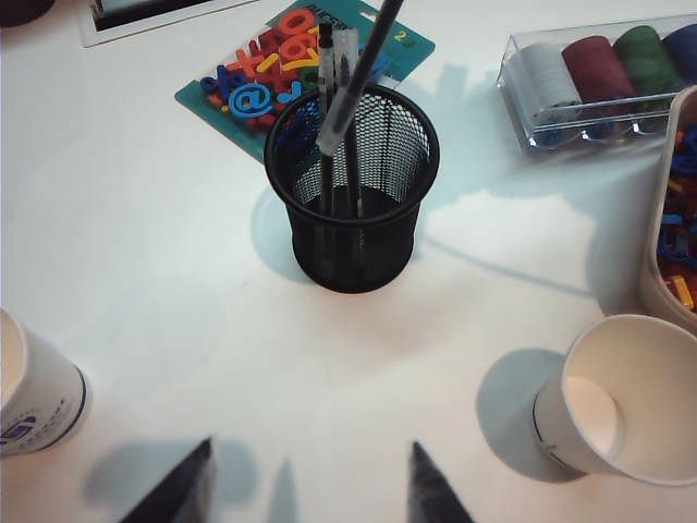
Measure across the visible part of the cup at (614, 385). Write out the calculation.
Actual size ≈ 6.9 cm
Opposite edges: (614, 316), (614, 473)
Size in the image = 473 − 316 = 157 px
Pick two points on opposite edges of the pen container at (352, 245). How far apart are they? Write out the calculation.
Actual size ≈ 8.1 cm
Opposite edges: (287, 209), (438, 157)
Size in the image = √((438 − 287)² + (209 − 157)²) = 160 px
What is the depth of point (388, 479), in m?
0.278
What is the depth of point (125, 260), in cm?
33.7
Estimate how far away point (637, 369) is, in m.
0.259
